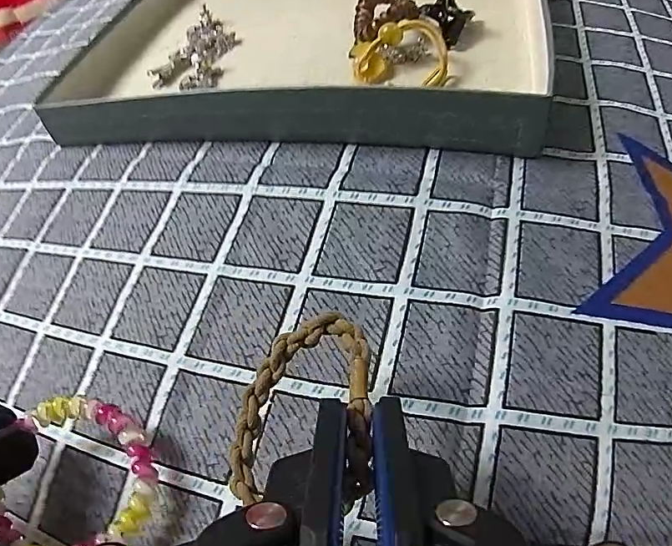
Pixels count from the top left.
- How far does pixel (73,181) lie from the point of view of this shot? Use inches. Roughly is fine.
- about 11 in
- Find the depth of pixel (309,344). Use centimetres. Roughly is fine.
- about 15 cm
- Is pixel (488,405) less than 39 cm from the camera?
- yes
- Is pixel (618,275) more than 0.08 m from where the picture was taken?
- yes
